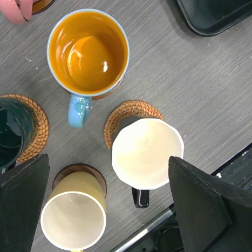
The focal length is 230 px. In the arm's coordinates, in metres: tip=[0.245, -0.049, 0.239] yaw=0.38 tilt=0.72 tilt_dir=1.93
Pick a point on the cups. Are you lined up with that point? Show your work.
Cups: pixel (88, 51)
Where the gripper would land, going straight down: (106, 120)
Offset right in the picture: about -0.028 m
Offset up in the picture: about 0.103 m
Picture right, in the arm's axes = (cos(yaw), sin(yaw)) = (cos(0.38), sin(0.38)) = (0.929, 0.371)
Picture up, in the arm's axes = (-sin(yaw), cos(yaw)) = (-0.371, 0.929)
Move = offset right * picture right + offset up * picture up = -0.028 * (0.929, 0.371) + 0.103 * (-0.371, 0.929) = (-0.064, 0.085) m
New position = tip + move = (0.245, -0.049) + (-0.064, 0.085) = (0.181, 0.036) m
Length of the move = sqrt((-0.064)^2 + 0.085^2) = 0.106 m
Lined up (within 0.02 m)? 0.106 >= 0.02, so no
